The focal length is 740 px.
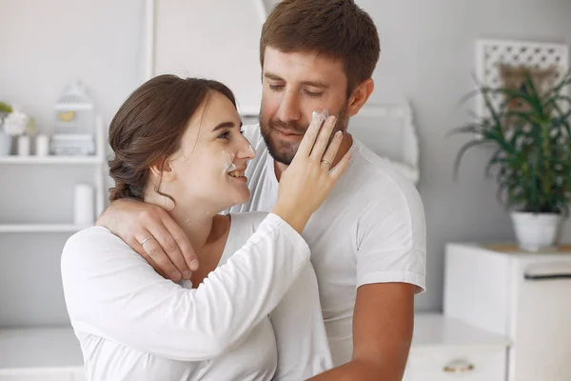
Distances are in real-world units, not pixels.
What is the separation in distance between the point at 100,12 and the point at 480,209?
2044mm

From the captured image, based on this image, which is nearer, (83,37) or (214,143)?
(214,143)

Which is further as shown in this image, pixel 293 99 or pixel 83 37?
pixel 83 37

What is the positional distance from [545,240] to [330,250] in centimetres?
209

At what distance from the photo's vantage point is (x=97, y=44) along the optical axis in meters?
3.12

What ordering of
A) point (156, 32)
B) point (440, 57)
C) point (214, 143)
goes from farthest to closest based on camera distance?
point (440, 57)
point (156, 32)
point (214, 143)

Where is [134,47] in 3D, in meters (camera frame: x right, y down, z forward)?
(-0.64, -0.61, 3.14)

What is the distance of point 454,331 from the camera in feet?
10.6

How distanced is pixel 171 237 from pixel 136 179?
0.18m

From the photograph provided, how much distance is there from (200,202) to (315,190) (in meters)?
0.23

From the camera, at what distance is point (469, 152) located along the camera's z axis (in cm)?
366

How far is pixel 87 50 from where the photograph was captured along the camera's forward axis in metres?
3.11

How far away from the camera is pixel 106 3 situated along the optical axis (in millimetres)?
3113

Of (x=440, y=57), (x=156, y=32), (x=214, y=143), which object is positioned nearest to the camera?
(x=214, y=143)

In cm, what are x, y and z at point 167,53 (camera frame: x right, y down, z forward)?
(-48, -55, 297)

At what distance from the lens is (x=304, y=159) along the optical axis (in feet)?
4.42

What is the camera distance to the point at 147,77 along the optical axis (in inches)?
116

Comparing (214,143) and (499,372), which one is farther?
(499,372)

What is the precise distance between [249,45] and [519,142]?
1531 mm

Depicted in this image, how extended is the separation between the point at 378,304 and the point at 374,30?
619 millimetres

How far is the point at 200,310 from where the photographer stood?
1.15 m

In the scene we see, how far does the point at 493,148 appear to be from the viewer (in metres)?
3.68

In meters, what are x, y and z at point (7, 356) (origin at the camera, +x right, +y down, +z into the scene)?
(-1.02, 0.61, 2.69)
